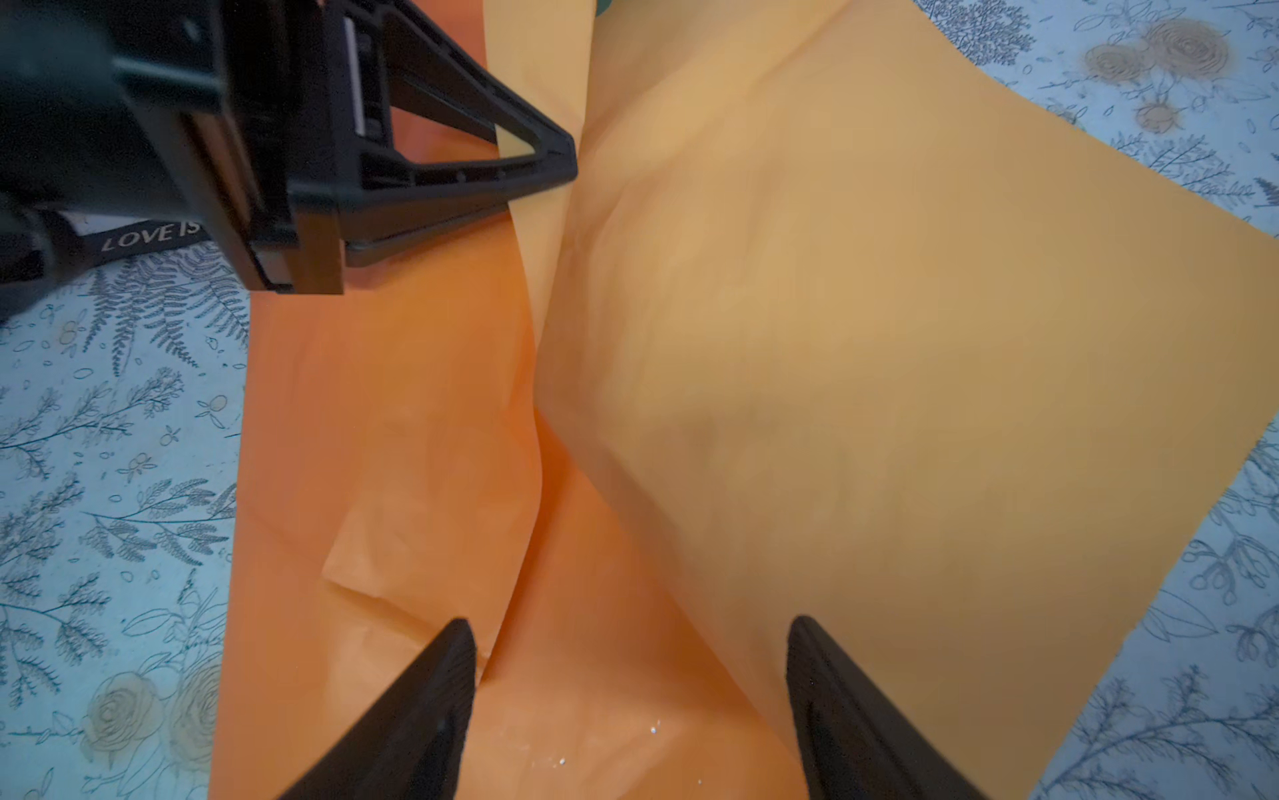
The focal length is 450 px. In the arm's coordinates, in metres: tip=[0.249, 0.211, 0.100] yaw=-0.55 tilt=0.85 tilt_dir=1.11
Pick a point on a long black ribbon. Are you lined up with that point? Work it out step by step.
Long black ribbon: at (148, 235)
Going straight down, the gripper lands at: (650, 615)
Gap right in the picture ≈ -0.281 m
Gap up in the picture ≈ 0.183 m
Picture right, in the arm's axes = (cos(yaw), sin(yaw)) = (cos(-0.55), sin(-0.55)) = (0.853, -0.523)
Picture up, in the arm's axes = (-sin(yaw), cos(yaw)) = (0.523, 0.853)
Move = gap right × picture right + gap up × picture up = -0.281 × (0.853, -0.523) + 0.183 × (0.523, 0.853) = (-0.144, 0.303) m
Goal = tip + move = (0.249, 0.211) + (-0.144, 0.303) = (0.105, 0.514) m
Length of the move = √((-0.144)² + 0.303²) = 0.335 m
Lined up (within 0.02 m)? 0.335 ≥ 0.02, so no
